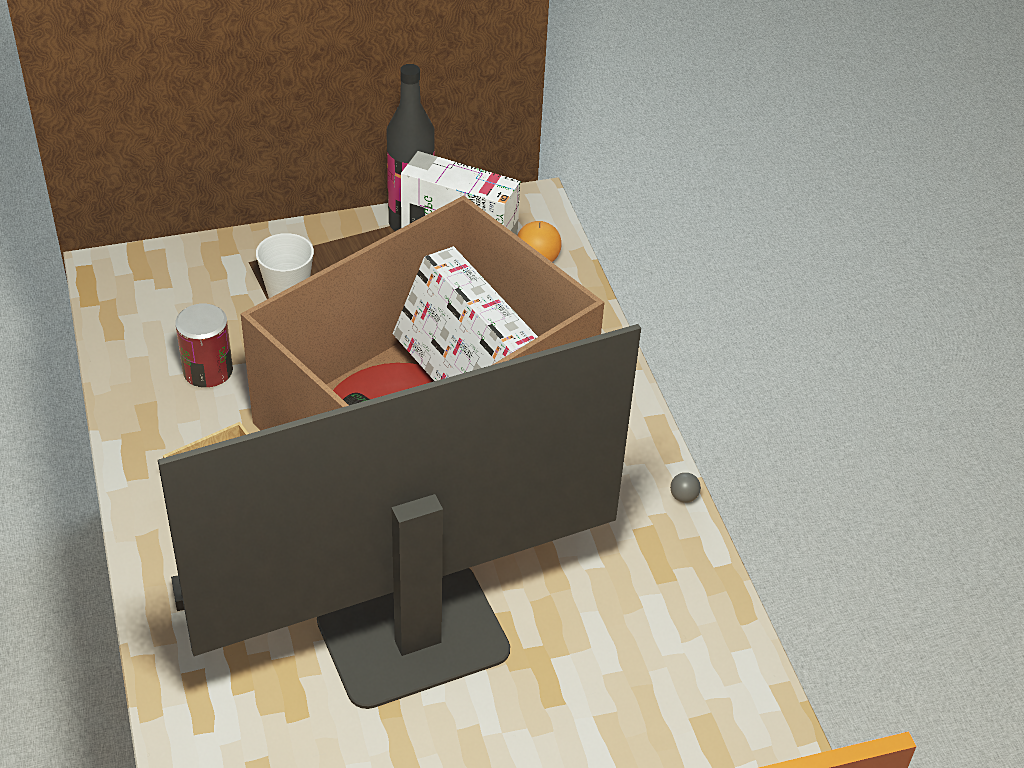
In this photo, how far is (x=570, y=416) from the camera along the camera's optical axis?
192.8 centimetres

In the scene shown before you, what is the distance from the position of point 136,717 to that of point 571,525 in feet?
1.951

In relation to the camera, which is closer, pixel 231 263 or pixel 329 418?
pixel 329 418

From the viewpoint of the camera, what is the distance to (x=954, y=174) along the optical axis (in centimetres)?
414.5

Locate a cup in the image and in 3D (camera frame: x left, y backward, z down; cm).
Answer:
[284, 261], at (35.8, -255.3, -19.3)

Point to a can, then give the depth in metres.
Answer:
(204,345), 2.345 metres

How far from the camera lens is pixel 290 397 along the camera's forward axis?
7.258ft

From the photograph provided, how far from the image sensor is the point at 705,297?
3.787 metres

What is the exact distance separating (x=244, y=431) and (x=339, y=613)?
30.9 centimetres

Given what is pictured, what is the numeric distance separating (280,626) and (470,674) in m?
0.261

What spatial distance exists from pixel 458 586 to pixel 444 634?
0.261 ft

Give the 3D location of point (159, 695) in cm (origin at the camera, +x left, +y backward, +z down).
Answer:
(44.3, -204.0, 39.1)

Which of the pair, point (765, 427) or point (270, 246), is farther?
point (765, 427)

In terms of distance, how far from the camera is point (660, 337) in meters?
3.688

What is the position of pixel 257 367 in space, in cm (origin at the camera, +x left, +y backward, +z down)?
(35.3, -225.2, -2.3)

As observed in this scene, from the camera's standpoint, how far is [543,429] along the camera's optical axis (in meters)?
1.924

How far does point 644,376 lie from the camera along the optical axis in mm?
2464

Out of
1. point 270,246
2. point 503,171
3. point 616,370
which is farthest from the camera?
point 503,171

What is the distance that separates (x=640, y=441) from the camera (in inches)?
93.34
